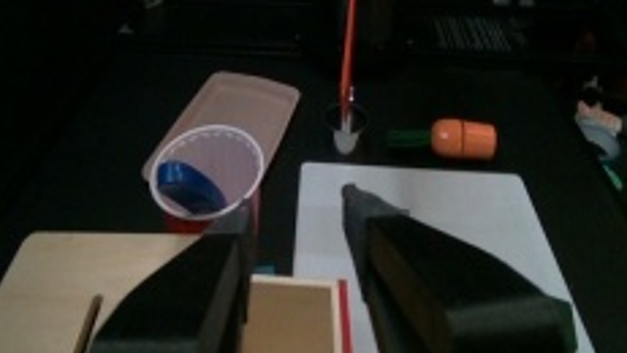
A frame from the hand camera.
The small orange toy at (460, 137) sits 53.2 cm from the camera.
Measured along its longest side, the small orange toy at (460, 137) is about 8.0 cm.
